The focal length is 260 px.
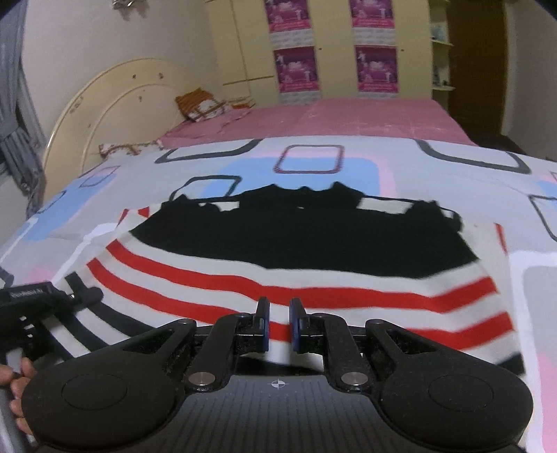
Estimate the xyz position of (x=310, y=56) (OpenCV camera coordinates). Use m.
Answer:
(0.312, -1.676, 2.006)

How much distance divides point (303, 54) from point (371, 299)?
99.08 inches

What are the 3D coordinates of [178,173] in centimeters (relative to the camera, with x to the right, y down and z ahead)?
(-18.5, -12.3, 46.7)

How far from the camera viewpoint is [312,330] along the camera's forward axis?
0.304ft

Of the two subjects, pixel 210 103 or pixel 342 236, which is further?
pixel 210 103

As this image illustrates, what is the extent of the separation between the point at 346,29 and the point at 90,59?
2.047m

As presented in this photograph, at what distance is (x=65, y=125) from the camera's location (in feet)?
2.852

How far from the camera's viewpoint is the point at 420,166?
1.161 ft

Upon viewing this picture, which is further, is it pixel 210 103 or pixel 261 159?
pixel 210 103

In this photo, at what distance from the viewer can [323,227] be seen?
0.274 m

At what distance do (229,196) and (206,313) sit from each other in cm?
19.2

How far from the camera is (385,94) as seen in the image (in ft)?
6.736

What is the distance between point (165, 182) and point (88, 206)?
0.191 metres

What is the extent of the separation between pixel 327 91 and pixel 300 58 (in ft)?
1.349

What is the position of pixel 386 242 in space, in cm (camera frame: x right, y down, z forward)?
(10.7, 0.3, 24.2)

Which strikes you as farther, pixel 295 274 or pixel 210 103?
pixel 210 103

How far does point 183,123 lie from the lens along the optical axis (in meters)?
1.821

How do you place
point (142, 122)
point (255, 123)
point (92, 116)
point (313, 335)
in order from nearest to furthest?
point (313, 335) < point (92, 116) < point (142, 122) < point (255, 123)

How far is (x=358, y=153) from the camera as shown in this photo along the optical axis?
1.354ft

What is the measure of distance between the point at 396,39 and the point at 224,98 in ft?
5.799

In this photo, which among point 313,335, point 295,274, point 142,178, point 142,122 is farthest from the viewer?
point 142,122

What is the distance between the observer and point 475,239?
0.216 meters

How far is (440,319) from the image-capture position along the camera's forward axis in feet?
0.561
